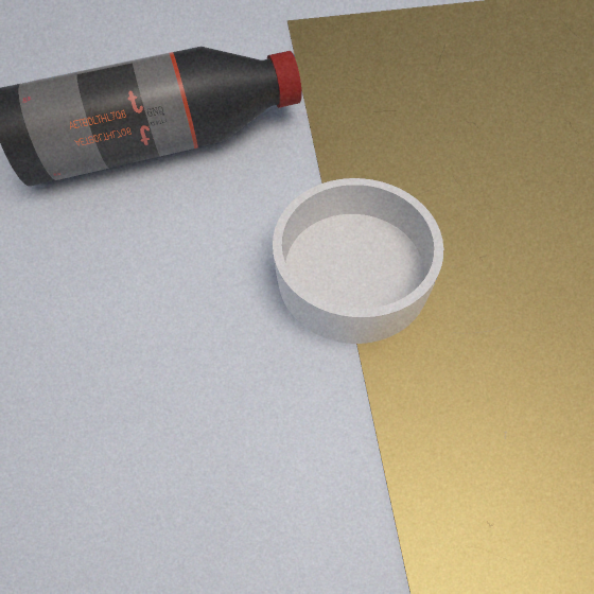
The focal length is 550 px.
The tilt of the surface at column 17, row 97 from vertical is 86°.
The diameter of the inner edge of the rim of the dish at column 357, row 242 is 2.8 inches.
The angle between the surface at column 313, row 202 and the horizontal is 88°.
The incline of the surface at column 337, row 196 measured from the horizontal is 88°.
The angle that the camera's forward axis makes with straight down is 30°.
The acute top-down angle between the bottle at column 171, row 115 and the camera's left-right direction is 17°.
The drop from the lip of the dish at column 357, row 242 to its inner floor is 0.9 inches.
